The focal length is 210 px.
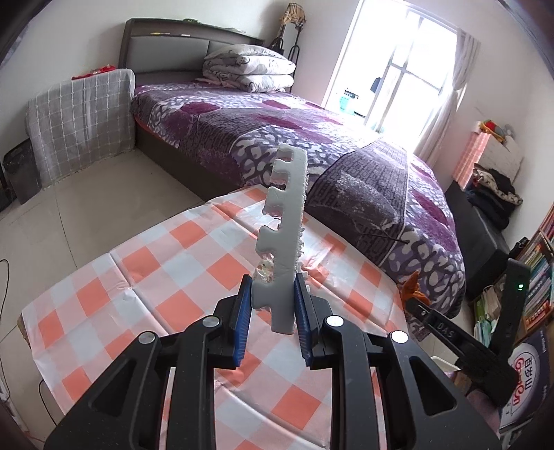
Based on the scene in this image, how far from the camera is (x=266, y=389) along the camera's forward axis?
0.772ft

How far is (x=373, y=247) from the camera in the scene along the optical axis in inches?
19.64

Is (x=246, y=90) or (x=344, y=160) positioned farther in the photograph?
(x=246, y=90)

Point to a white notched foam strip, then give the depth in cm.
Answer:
(284, 228), 12.5 cm

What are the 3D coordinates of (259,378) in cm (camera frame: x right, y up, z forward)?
(-1.8, -20.8, 24.6)

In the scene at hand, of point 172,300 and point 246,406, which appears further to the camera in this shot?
point 172,300

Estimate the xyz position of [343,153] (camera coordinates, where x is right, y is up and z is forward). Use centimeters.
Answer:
(24.2, 25.9, 67.2)

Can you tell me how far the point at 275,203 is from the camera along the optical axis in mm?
133

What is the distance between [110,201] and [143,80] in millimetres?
1003

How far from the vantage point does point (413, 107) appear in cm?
171.3

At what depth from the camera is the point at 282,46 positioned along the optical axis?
1700mm

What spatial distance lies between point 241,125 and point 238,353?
2.434ft

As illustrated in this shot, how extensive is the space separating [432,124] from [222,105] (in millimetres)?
2090

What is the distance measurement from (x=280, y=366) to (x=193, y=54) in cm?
197.7

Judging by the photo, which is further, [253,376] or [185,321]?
[185,321]

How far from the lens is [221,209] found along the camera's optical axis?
462mm

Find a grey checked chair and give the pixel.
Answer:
[83, 118]

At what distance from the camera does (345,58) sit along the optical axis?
5.998 feet

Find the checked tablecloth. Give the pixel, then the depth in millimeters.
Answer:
(173, 277), 321 millimeters

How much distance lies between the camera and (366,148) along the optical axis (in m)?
0.916
